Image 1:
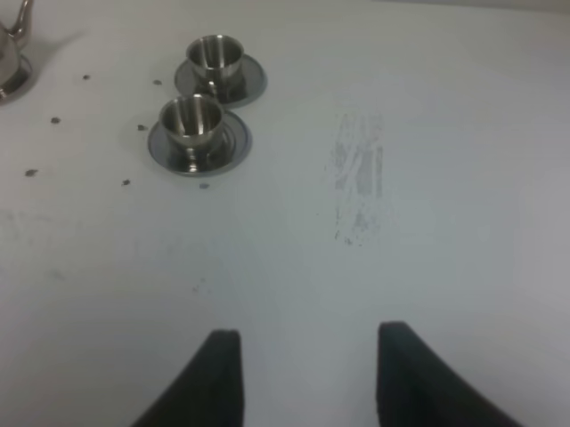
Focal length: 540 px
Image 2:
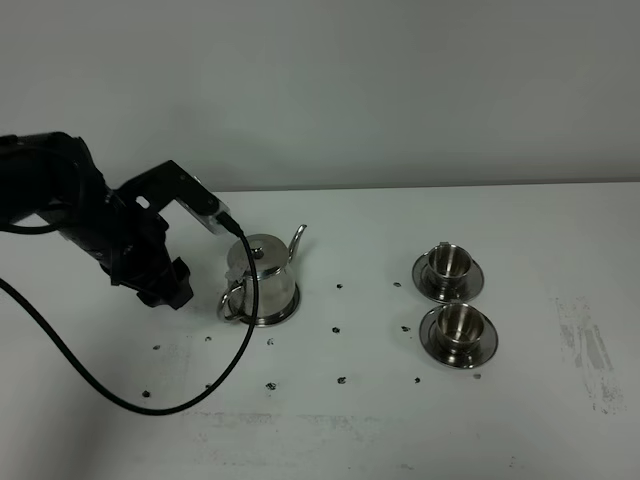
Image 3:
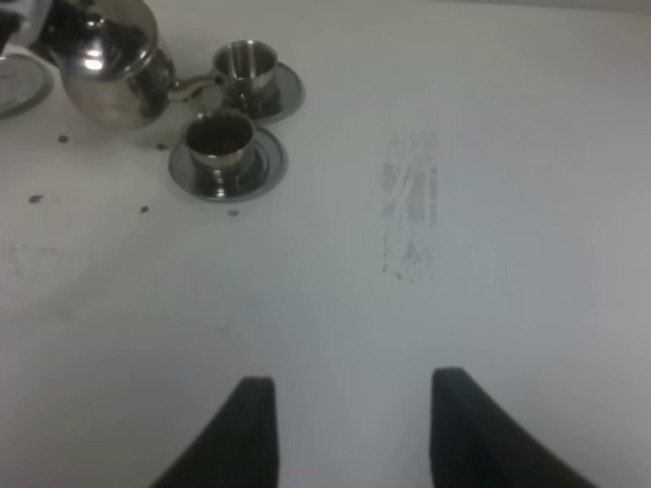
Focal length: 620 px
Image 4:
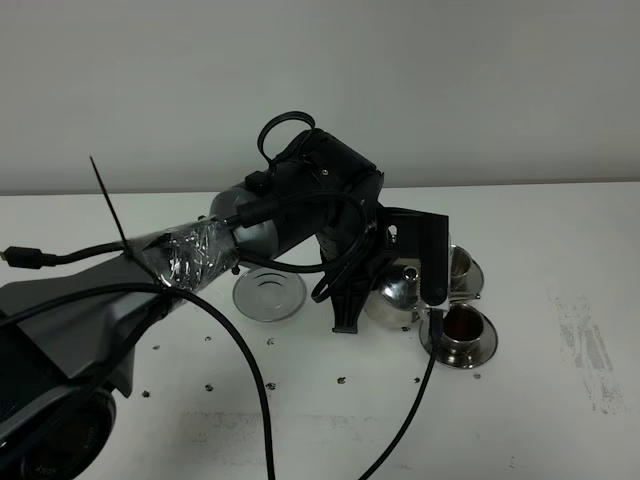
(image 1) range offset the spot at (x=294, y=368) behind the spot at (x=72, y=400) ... 297 mm
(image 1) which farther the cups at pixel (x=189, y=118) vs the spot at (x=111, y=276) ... the cups at pixel (x=189, y=118)
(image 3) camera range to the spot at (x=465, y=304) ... 439 mm
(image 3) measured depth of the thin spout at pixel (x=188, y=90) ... 557 mm
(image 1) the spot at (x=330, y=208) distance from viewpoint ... 477 mm
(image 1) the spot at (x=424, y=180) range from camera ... 499 mm
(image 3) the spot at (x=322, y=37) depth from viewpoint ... 652 mm
